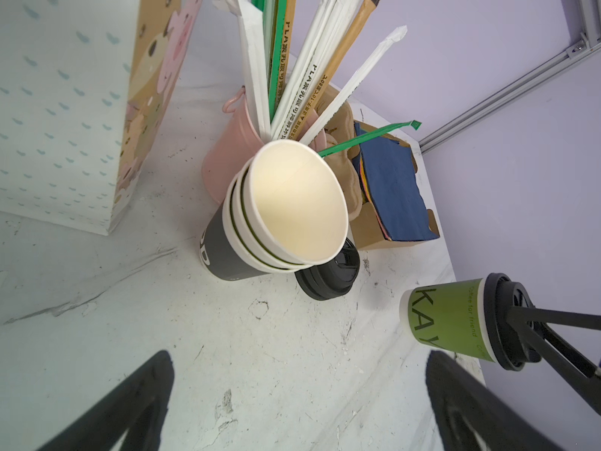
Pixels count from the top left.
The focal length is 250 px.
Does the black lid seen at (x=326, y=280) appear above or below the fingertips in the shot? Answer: Above
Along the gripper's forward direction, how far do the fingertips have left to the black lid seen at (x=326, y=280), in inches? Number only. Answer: 7.3
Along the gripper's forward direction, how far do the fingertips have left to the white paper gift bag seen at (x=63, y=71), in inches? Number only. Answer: 1.5
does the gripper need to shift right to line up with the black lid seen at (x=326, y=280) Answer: Yes
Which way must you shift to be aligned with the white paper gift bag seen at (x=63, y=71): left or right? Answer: left
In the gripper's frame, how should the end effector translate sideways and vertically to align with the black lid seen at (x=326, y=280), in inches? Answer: right: 1.1; down: 4.4
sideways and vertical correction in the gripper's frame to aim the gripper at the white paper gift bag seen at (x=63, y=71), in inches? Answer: left: 3.3; up: 3.6
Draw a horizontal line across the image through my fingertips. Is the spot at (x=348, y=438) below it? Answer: Yes
